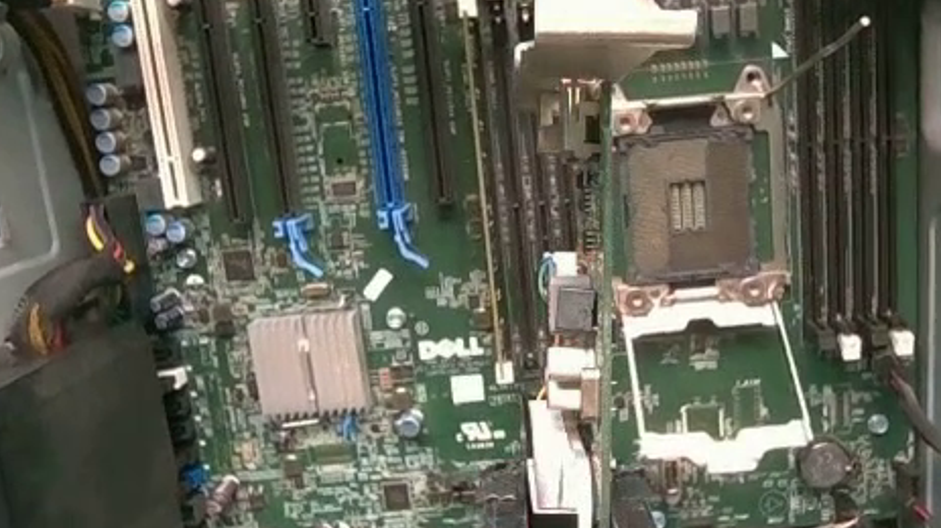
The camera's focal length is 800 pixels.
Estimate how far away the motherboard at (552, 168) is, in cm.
31.6
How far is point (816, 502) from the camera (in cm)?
34.1
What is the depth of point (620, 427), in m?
0.34
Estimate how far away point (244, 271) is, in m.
0.33
